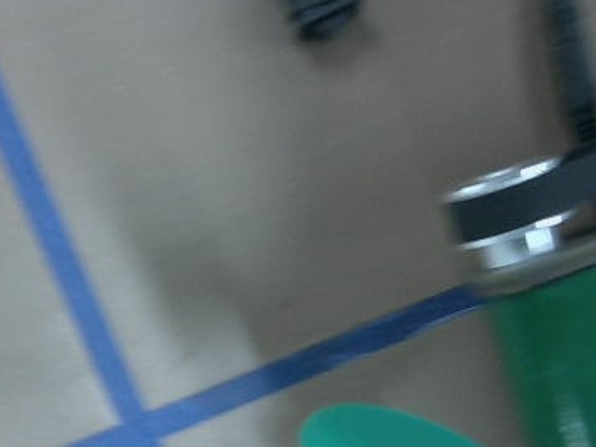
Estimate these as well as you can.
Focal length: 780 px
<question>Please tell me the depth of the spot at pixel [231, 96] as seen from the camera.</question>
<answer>About 0.246 m.</answer>
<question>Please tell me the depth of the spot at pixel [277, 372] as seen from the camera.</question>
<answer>About 0.250 m.</answer>
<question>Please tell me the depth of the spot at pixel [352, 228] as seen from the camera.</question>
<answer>About 0.249 m.</answer>
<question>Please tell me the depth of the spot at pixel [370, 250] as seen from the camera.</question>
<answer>About 0.250 m.</answer>
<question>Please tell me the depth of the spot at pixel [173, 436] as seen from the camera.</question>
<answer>About 0.249 m.</answer>
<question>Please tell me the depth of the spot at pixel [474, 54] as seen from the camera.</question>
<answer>About 0.249 m.</answer>
